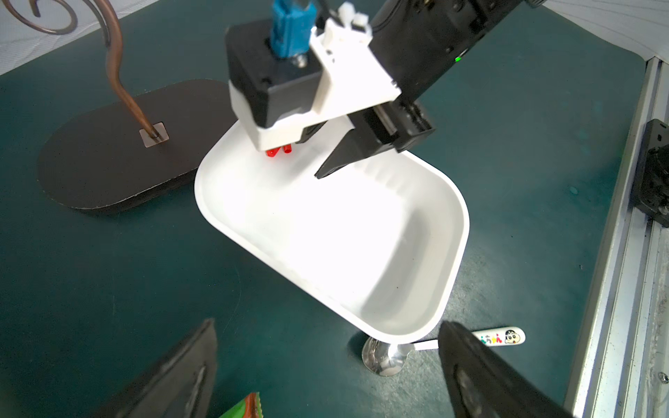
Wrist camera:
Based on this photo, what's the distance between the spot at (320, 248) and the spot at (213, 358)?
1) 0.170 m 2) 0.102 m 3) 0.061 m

1

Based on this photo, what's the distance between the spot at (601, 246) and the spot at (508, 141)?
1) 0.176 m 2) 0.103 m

1

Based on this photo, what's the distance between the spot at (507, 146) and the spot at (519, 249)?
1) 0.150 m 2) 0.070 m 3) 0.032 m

1

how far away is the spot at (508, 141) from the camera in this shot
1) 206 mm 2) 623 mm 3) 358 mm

3

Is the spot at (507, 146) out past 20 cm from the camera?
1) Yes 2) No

1

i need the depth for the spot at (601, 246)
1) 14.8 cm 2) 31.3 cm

2

